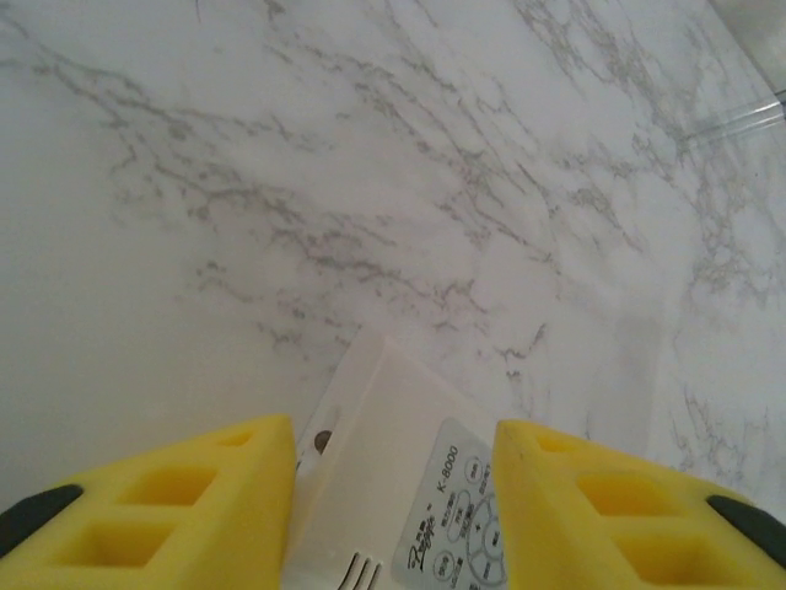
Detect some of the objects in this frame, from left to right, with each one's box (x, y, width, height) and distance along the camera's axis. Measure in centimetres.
1. white electronic device: [282, 328, 225, 262]; 9.8 cm
2. clear plastic object: [683, 90, 103, 56]; 50.5 cm

